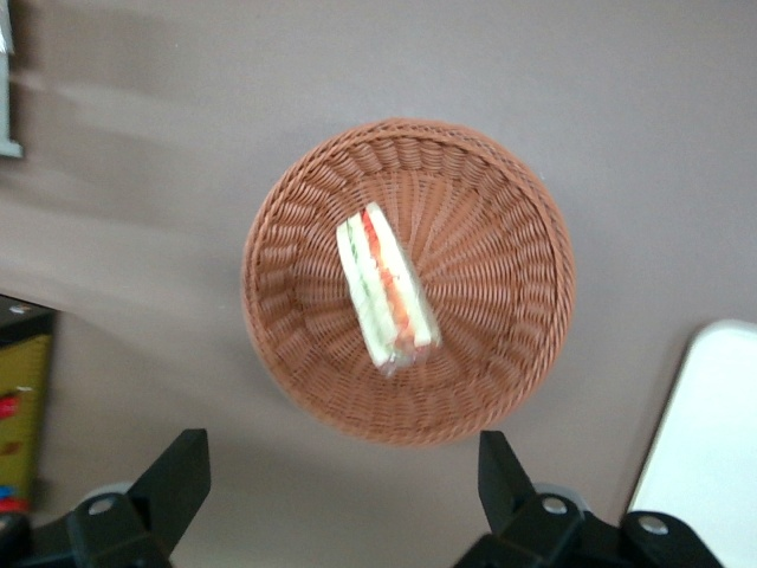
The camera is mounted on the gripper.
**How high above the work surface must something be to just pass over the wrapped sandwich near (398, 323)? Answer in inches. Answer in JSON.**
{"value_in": 5.2}

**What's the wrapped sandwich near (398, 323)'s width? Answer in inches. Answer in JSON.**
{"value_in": 2.1}

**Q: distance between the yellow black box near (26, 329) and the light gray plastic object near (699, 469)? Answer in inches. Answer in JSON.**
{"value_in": 27.2}

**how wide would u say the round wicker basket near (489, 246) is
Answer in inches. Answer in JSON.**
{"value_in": 11.4}

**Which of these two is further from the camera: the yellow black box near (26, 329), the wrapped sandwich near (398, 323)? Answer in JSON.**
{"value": "yellow black box"}

